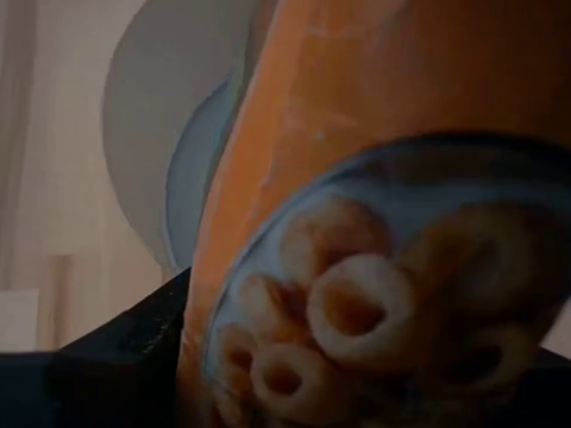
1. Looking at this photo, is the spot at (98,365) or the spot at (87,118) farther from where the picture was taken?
spot at (87,118)
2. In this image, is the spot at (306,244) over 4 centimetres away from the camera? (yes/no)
yes
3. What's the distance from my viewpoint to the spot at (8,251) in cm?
27.6
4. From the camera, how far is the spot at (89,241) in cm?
28.7
